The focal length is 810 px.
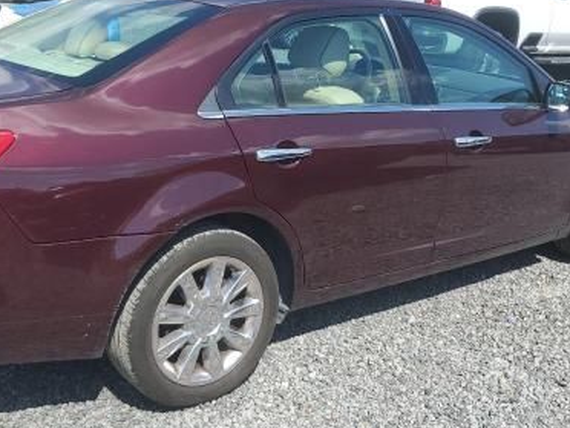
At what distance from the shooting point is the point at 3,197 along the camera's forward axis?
261 centimetres

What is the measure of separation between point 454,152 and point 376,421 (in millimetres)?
1346

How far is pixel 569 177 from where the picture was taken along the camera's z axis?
468 centimetres

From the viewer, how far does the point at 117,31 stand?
3394 mm

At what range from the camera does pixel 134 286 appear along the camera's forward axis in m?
3.00

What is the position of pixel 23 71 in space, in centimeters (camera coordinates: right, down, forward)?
(-104, -57, 319)

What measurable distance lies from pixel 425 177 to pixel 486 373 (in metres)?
0.93

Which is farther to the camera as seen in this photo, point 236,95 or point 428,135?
point 428,135

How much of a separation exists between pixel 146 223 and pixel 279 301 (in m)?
0.82

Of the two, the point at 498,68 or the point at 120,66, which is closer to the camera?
the point at 120,66

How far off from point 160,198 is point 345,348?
1.40m

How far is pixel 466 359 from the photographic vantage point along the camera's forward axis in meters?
3.89

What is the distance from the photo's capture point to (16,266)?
269 centimetres

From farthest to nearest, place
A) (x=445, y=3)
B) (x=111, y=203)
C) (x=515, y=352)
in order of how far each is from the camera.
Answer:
(x=445, y=3) → (x=515, y=352) → (x=111, y=203)

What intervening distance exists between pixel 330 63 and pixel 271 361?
4.50 feet

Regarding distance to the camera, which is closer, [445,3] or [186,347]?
[186,347]

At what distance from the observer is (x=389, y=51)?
383 cm

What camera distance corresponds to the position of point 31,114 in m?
2.72

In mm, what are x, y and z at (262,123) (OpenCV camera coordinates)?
(-89, -361, 3230)

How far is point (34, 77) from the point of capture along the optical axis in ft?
10.1

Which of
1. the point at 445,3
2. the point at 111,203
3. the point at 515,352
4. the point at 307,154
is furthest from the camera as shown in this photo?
the point at 445,3

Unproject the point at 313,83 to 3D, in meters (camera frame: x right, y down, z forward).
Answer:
(0.12, -0.57, 3.55)

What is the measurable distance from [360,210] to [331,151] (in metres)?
0.34
